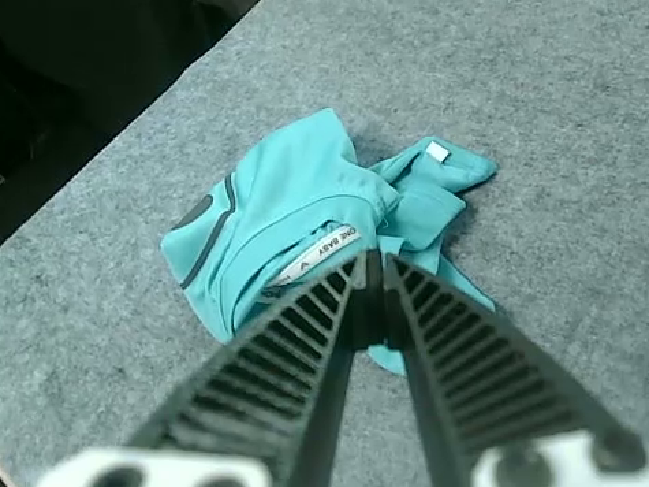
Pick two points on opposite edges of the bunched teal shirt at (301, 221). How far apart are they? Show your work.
Physical span ≈ 17.4 cm
Edge pixels: (163, 238), (463, 203)
Span in pixels = √((463 - 163)² + (238 - 203)²) = 302 px
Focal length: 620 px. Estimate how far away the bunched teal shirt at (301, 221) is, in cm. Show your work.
Depth = focal length × physical span / span in pixels = 620 × 17.4 / 302 = 35.7 cm
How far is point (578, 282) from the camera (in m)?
0.34
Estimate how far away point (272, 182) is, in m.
0.36
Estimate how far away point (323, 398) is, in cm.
9.3
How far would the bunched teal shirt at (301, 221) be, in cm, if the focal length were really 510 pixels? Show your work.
Depth = focal length × physical span / span in pixels = 510 × 17.4 / 302 = 29.4 cm
